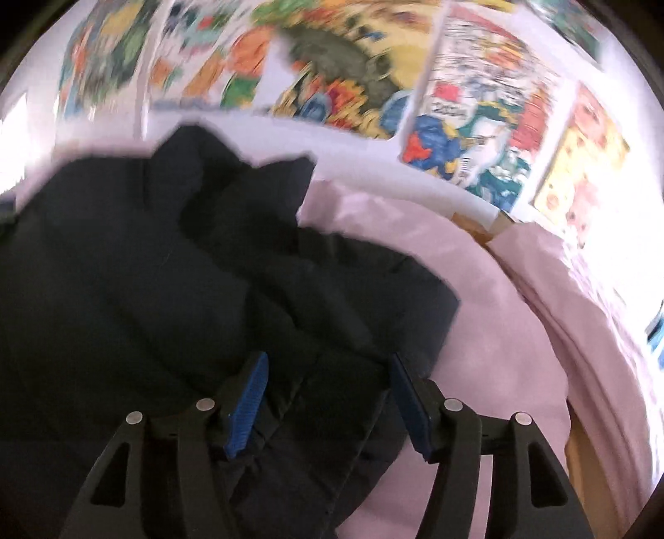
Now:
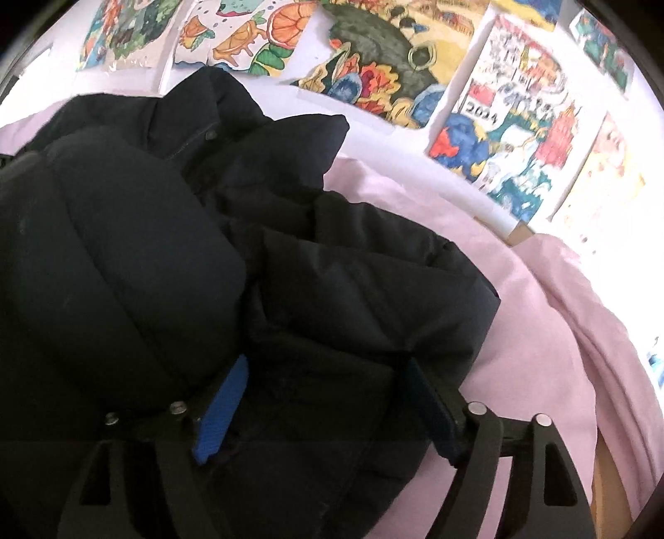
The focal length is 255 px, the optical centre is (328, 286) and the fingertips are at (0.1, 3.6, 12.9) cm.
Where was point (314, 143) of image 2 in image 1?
[284, 186]
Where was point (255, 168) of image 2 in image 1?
[240, 215]
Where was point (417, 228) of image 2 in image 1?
[379, 249]
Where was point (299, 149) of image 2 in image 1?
[273, 194]
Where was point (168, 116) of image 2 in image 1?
[158, 176]
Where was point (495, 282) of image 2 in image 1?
[459, 286]
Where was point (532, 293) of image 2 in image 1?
[498, 292]
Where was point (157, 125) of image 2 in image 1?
[150, 185]
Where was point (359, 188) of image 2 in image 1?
[336, 211]
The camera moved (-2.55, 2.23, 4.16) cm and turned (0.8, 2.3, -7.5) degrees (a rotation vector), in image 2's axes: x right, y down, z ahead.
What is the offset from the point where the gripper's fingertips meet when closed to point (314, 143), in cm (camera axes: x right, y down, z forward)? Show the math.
In image 1: (284, 186)
Lens distortion: too large to triangulate
Estimated depth: about 18.4 cm
Right of the camera: about -1.2 cm
Down from the camera: about -11.7 cm
From the fingertips = (right, down, depth) - fingertips = (-1.2, -11.7, 18.4) - (0.1, 3.6, 12.9) = (-1.3, -15.3, 5.5) cm
Would closing now pinch that exact spot? no
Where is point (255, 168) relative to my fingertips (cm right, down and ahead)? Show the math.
In image 1: (240, 215)
Lens distortion: too large to triangulate
Estimated depth: about 17.4 cm
Right of the camera: about -5.6 cm
Down from the camera: about -9.1 cm
From the fingertips = (right, down, depth) - fingertips = (-5.6, -9.1, 17.4) - (0.1, 3.6, 12.9) = (-5.7, -12.7, 4.5) cm
Would closing now pinch that exact spot? no
